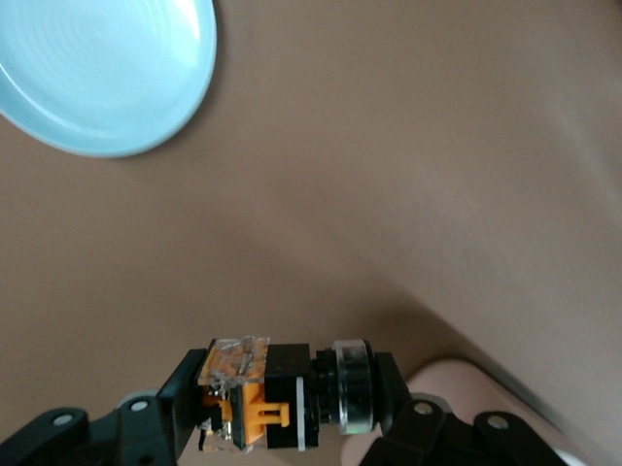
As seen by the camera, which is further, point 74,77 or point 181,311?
point 181,311

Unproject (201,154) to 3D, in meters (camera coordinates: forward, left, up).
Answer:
(0.319, 0.096, 0.070)

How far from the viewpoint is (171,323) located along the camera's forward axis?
1.226 feet

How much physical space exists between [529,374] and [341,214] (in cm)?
29.9

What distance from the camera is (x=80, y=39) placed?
27.9 centimetres

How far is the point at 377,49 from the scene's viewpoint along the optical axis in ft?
0.989

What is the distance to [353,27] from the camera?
0.295 metres

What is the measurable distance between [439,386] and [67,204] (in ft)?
1.260

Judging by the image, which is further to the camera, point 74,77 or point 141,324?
point 141,324

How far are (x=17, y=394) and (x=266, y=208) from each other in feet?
1.080

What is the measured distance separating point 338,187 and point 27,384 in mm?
376

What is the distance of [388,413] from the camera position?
12.6 cm

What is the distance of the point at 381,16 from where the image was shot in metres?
0.294

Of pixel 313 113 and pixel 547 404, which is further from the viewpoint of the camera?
pixel 547 404

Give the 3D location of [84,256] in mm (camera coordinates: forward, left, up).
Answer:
(342, 211, -18)

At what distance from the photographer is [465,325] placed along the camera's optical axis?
401mm

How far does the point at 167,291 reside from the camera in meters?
0.361

